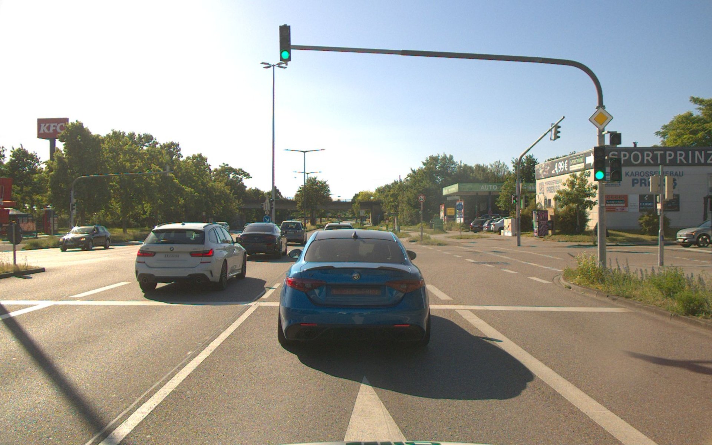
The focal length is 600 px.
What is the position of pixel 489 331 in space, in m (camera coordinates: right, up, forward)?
(1.82, -1.53, 8.53)

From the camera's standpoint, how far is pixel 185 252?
1203 cm

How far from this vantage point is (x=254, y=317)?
9506 mm

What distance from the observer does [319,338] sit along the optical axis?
640 cm

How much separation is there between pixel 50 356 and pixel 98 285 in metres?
7.93

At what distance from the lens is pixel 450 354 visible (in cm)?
704

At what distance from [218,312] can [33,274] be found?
1007 cm

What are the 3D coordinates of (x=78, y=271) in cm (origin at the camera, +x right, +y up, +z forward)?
(-861, -152, 1817)

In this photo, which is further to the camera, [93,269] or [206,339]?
[93,269]

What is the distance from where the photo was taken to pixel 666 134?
73.3 meters

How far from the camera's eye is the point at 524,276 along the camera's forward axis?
57.5 ft

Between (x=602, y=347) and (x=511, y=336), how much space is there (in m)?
1.21

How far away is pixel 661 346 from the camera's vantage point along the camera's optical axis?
780 cm

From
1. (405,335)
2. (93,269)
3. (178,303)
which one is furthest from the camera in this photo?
(93,269)

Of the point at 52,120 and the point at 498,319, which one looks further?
the point at 52,120

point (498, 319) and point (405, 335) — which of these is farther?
point (498, 319)

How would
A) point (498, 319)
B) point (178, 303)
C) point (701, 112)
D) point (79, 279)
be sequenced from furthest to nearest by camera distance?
point (701, 112) > point (79, 279) > point (178, 303) > point (498, 319)

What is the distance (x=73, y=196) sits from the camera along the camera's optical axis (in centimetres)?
5810

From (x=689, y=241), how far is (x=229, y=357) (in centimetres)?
3264

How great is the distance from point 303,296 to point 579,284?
9838mm

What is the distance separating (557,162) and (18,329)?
51.8m

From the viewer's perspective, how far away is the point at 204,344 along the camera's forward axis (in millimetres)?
7483

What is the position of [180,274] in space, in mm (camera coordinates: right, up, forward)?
(-3621, -1053, 11915)
